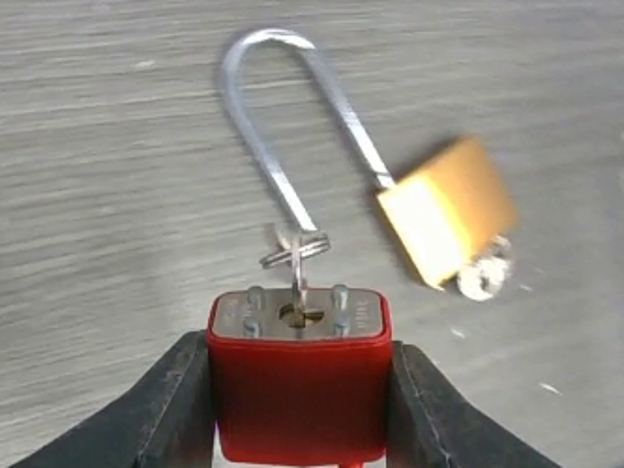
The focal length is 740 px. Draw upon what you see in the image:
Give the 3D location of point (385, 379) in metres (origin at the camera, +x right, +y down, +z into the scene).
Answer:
(0.013, 0.026, 0.129)

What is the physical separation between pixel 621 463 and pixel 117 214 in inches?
11.01

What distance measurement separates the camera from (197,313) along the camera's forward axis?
0.918 ft

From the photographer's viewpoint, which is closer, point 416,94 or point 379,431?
point 379,431

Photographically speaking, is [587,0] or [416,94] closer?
[416,94]

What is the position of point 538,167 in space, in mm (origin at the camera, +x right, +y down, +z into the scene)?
(109, -32, 356)

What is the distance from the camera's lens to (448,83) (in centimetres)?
33.7

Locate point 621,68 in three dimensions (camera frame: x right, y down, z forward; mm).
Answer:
(160, -86, 384)

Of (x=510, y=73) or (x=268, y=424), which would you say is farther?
(x=510, y=73)

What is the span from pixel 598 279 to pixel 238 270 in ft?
0.63

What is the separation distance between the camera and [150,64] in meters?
0.28

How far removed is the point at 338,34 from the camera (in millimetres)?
314

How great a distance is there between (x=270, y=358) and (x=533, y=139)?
0.866ft

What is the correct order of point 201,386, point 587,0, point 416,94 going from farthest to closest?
point 587,0
point 416,94
point 201,386

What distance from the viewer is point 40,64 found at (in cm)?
26.1

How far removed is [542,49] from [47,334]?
0.861ft

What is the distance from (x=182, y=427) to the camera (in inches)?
3.91

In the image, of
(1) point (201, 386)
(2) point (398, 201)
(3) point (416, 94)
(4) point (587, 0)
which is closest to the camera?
(1) point (201, 386)

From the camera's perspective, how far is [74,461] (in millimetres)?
81

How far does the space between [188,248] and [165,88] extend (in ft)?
0.20

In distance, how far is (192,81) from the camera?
285 millimetres

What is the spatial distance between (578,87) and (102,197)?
0.24 m

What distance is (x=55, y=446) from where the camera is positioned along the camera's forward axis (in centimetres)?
8.7
